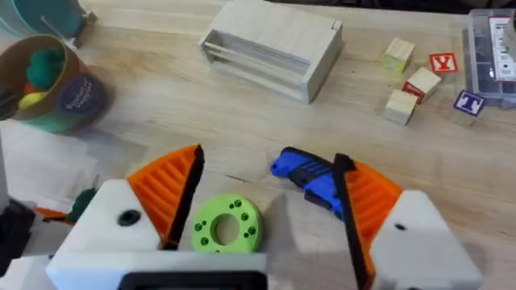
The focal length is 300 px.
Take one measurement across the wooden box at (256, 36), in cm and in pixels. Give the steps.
Physical span: about 19.1 cm
Opposite edges: (213, 20), (331, 65)
Span in pixels = sqrt((331 - 213)^2 + (65 - 20)^2) = 126 px
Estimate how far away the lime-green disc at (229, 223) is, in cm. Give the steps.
Physical span: about 8.6 cm
Opposite edges: (193, 223), (260, 223)
Span in pixels = 260 - 193 = 67 px
Depth = focal length * physical span / span in pixels = 300 * 8.6 / 67 = 38.5 cm
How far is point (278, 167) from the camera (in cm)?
36.4
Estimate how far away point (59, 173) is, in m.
0.463
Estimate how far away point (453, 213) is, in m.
0.336
